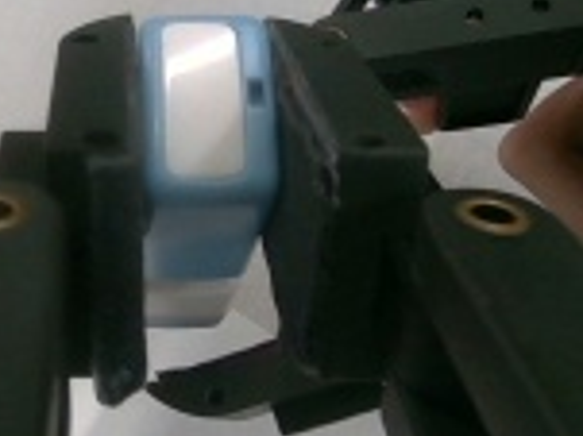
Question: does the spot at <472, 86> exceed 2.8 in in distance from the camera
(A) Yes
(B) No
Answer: (A) Yes

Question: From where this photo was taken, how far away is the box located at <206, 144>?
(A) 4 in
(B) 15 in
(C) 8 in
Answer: (A) 4 in

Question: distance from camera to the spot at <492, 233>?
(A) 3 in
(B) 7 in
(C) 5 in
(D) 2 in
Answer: (A) 3 in

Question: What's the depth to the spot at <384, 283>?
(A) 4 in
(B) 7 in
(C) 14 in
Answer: (A) 4 in

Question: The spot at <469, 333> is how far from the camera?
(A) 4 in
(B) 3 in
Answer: (B) 3 in

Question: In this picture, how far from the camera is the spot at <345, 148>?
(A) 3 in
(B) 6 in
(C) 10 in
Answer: (A) 3 in

